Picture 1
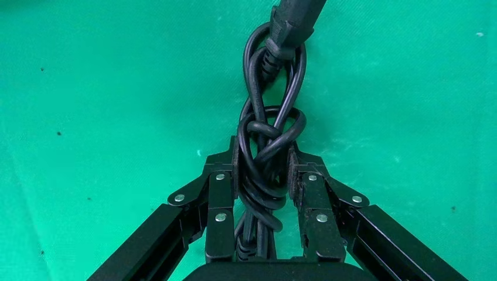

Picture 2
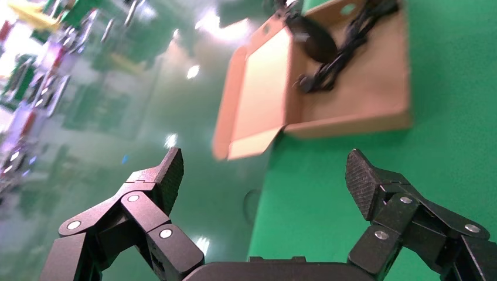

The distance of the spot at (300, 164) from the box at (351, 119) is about 4.7 inches.
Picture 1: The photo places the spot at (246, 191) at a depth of 5.9 inches.
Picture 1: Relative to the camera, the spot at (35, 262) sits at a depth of 8.6 inches.
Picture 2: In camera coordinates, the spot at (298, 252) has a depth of 15.4 inches.
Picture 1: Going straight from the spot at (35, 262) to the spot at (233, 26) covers 10.1 inches.
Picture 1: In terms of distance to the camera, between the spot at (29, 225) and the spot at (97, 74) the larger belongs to the spot at (29, 225).
